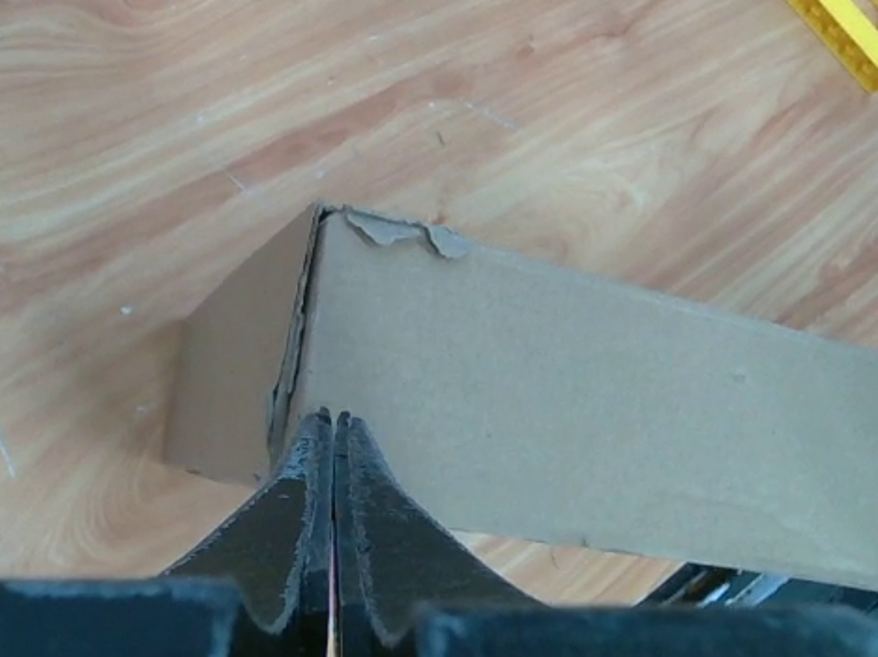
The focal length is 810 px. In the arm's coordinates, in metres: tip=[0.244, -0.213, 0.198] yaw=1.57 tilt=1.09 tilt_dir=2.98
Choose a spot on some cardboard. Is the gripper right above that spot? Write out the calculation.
Cardboard: pixel (611, 418)
Where the gripper would land: (195, 457)
Error right in the image ~ 0.064 m
Error up in the image ~ 0.005 m
Image right, in the arm's axes = (cos(yaw), sin(yaw)) = (cos(1.57), sin(1.57)) = (0.001, 1.000)
Image up, in the arm's axes = (-sin(yaw), cos(yaw)) = (-1.000, 0.001)
Move = error right * image right + error up * image up = 0.064 * (0.001, 1.000) + 0.005 * (-1.000, 0.001) = (-0.005, 0.064) m
Target = tip + move = (0.244, -0.213) + (-0.005, 0.064) = (0.239, -0.149) m
Length of the move = sqrt((-0.005)**2 + 0.064**2) = 0.064 m
Lined up (within 0.02 m)? 0.064 >= 0.02, so no
